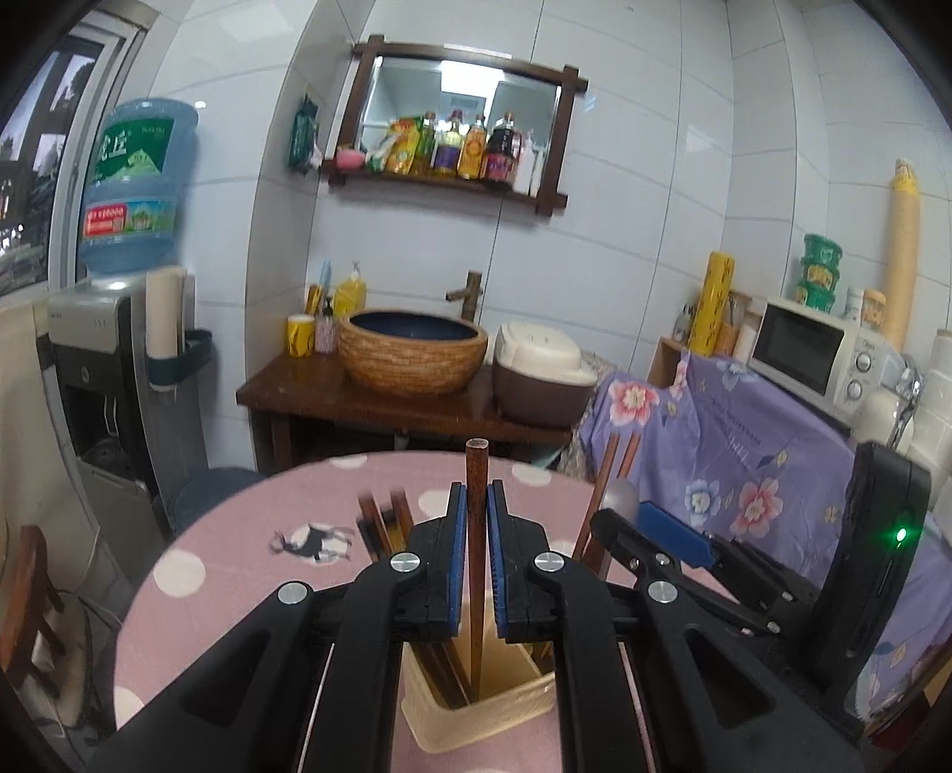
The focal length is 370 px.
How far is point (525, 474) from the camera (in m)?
0.627
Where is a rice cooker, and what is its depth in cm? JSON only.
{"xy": [542, 372], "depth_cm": 74.0}
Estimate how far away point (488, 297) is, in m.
1.156
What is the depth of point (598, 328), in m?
1.237
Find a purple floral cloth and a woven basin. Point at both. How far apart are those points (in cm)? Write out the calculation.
Purple floral cloth: pixel (744, 452), depth ≈ 78.1 cm
Woven basin: pixel (414, 354), depth ≈ 75.9 cm
Difference across the image ≈ 88.2 cm
Depth difference = 78.1 − 75.9 = 2.2 cm
Distance = √(difference across the image² + depth difference²) = √(88.2² + 2.2²) = 88.2 cm
